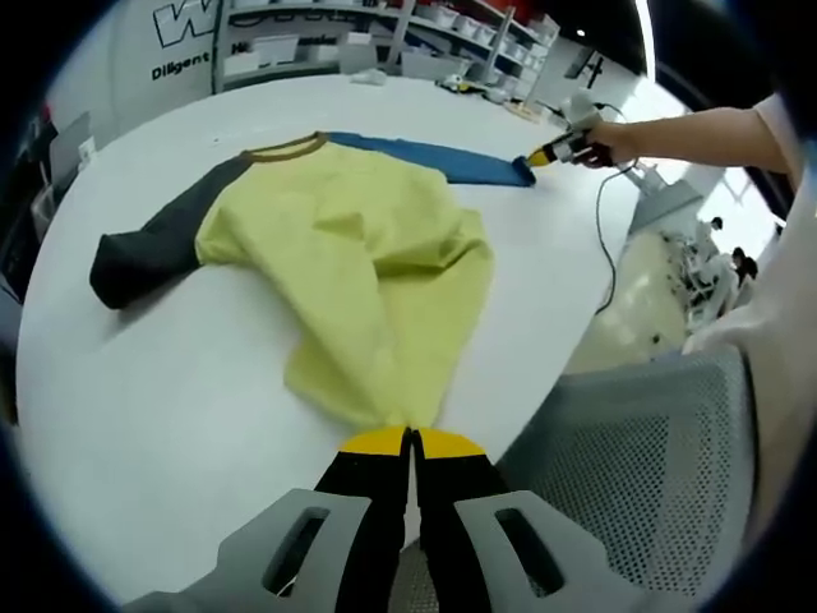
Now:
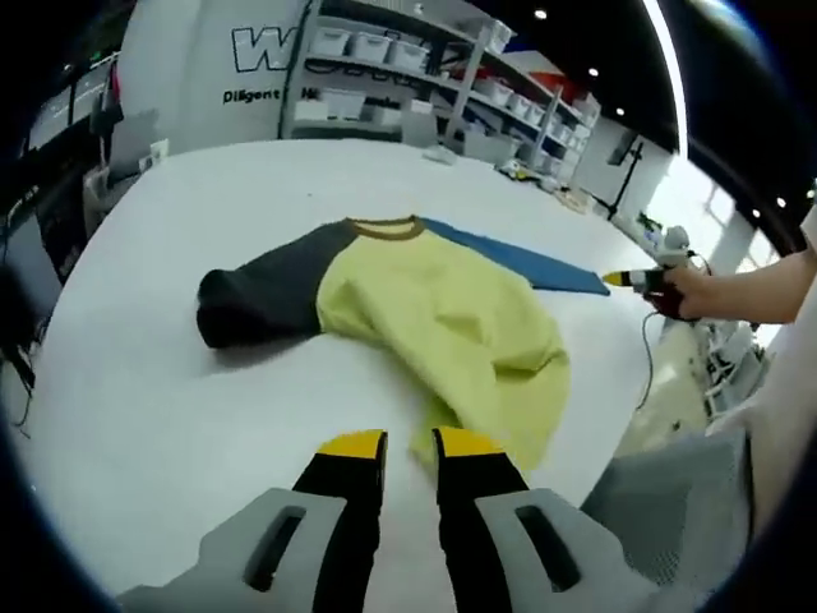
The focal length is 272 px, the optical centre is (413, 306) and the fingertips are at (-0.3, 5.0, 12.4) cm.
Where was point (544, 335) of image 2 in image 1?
[448, 222]
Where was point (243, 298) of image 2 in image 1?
[124, 253]
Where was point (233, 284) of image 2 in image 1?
[117, 243]
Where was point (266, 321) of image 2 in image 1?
[146, 268]
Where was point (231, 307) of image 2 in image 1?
[114, 264]
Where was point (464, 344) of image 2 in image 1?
[341, 246]
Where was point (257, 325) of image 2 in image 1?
[137, 274]
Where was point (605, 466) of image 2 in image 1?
[552, 386]
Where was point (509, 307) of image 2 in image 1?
[412, 201]
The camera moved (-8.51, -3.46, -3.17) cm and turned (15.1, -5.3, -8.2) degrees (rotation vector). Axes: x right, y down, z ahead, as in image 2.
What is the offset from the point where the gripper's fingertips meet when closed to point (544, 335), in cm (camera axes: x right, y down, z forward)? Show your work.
Same point in image 1: (448, 222)
Lens distortion: too large to triangulate
Depth ≈ 27.3 cm
Right of the camera ≈ 14.4 cm
Down from the camera ≈ 3.2 cm
Offset = (right, down, depth) − fingertips = (14.4, 3.2, 27.3) − (-0.3, 5.0, 12.4) = (14.7, -1.8, 14.9) cm
If I closed now, would that point be between the fingertips? no
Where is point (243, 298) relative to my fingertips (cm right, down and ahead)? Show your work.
Same point in image 1: (124, 253)
Lens distortion: too large to triangulate
Depth ≈ 18.1 cm
Right of the camera ≈ -13.3 cm
Down from the camera ≈ -0.6 cm
Offset = (right, down, depth) − fingertips = (-13.3, -0.6, 18.1) − (-0.3, 5.0, 12.4) = (-13.0, -5.6, 5.7) cm
If I closed now, would that point be between the fingertips? no
